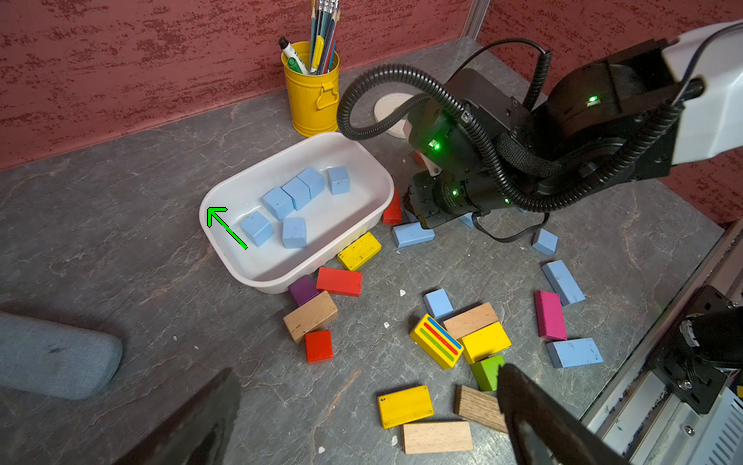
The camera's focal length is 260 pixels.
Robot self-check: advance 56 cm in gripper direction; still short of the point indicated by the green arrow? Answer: no
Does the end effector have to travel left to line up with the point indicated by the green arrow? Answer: yes
